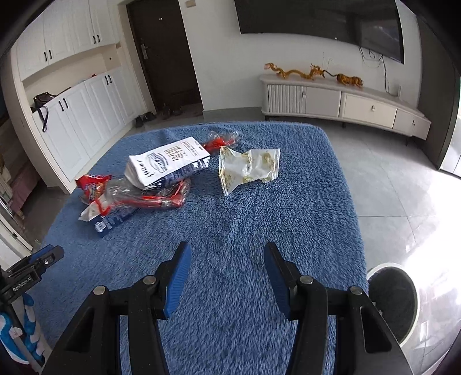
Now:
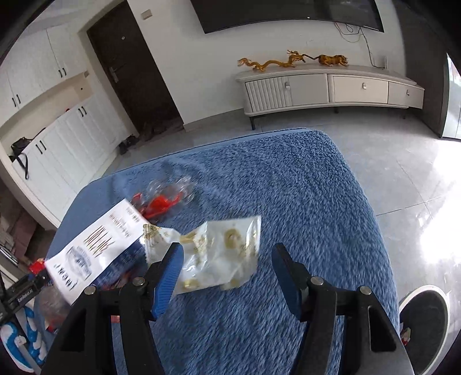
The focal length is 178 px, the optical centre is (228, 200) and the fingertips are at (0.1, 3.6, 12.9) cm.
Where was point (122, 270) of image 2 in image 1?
[187, 174]
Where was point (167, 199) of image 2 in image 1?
[224, 141]
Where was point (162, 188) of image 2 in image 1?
[219, 135]
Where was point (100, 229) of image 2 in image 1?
[176, 147]
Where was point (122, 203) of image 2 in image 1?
[190, 138]
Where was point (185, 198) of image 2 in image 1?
[233, 144]
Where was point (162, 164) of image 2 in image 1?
[209, 128]
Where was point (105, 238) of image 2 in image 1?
[180, 152]
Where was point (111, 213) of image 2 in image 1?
[184, 141]
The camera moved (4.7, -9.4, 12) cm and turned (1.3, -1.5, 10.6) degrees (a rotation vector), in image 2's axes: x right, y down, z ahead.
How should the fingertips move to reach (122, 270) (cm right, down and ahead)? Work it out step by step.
In image 1: (187, 174)
Lens distortion: too large to triangulate
Depth ≈ 14.7 cm
Right of the camera ≈ -10.8 cm
Down from the camera ≈ 7.1 cm
From the fingertips = (right, down, depth) − fingertips = (-10.8, 7.1, 14.7) − (0.1, 3.6, 12.9) = (-10.9, 3.5, 1.8) cm
Between the fingers? no
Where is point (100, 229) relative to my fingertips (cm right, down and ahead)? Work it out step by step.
In image 1: (176, 147)
Lens distortion: too large to triangulate
Depth ≈ 15.3 cm
Right of the camera ≈ -13.6 cm
Down from the camera ≈ 3.0 cm
From the fingertips = (right, down, depth) − fingertips = (-13.6, 3.0, 15.3) − (0.1, 3.6, 12.9) = (-13.7, -0.6, 2.4) cm
Between the fingers? no
